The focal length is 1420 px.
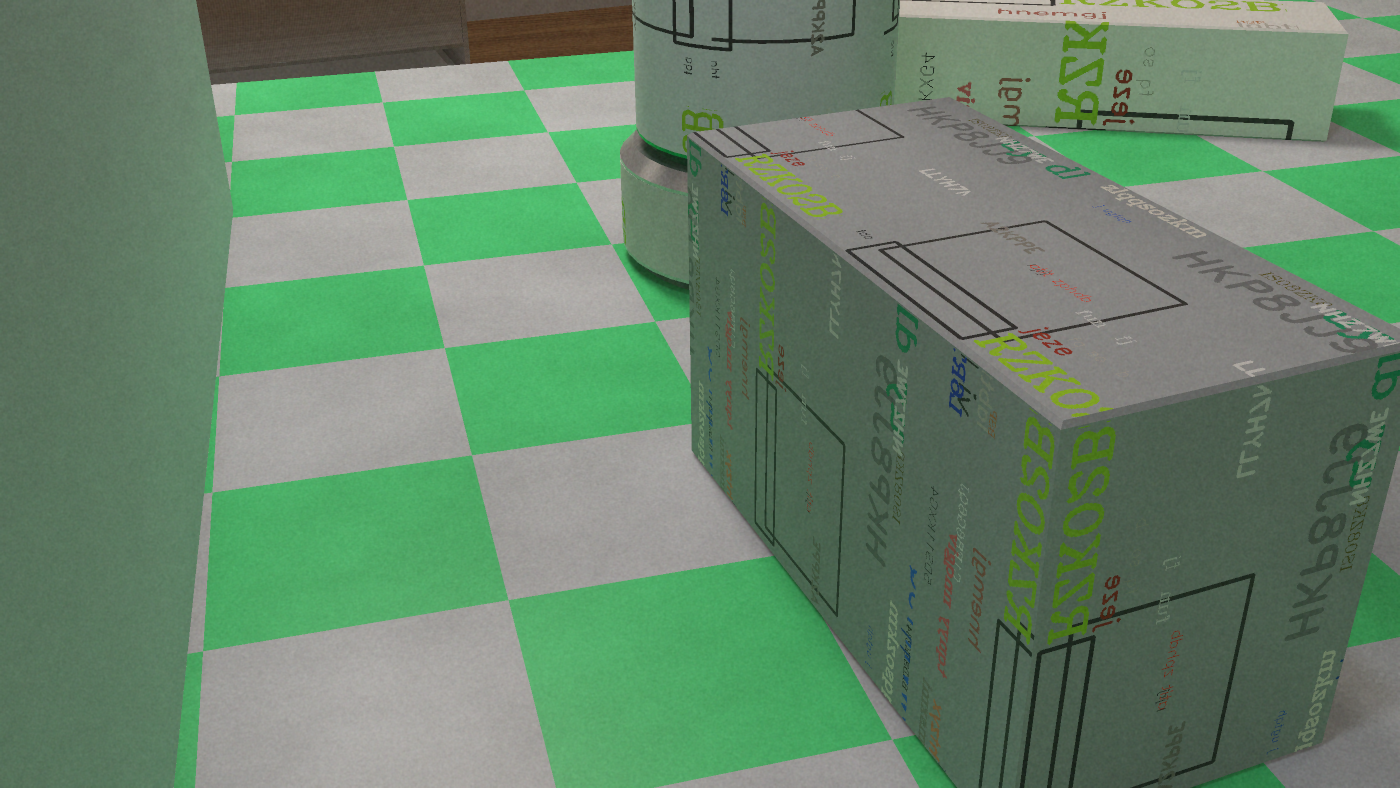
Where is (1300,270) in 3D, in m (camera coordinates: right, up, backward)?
(0.174, 0.036, -0.411)

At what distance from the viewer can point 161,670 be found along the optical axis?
235 mm

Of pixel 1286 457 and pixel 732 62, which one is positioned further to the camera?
pixel 732 62

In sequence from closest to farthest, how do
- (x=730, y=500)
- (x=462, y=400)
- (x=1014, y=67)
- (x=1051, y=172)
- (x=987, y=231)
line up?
1. (x=987, y=231)
2. (x=1051, y=172)
3. (x=730, y=500)
4. (x=462, y=400)
5. (x=1014, y=67)

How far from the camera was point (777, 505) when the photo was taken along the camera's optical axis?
280 mm

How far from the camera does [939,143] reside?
0.279 m

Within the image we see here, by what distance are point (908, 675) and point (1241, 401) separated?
76 mm

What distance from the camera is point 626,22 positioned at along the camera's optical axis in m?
3.325

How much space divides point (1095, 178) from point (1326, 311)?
6.1 centimetres

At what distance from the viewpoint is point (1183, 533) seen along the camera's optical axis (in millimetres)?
200

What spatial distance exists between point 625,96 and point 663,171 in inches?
7.44

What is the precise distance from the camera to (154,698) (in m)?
0.226

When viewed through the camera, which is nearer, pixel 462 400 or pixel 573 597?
pixel 573 597

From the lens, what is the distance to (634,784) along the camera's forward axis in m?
0.231

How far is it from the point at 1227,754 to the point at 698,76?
218 mm

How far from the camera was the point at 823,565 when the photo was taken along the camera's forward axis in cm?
26.3

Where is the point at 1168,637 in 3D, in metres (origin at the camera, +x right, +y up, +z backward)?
(0.069, -0.036, -0.209)

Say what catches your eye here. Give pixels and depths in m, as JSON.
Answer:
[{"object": "box", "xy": [1129, 64], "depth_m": 0.511}]
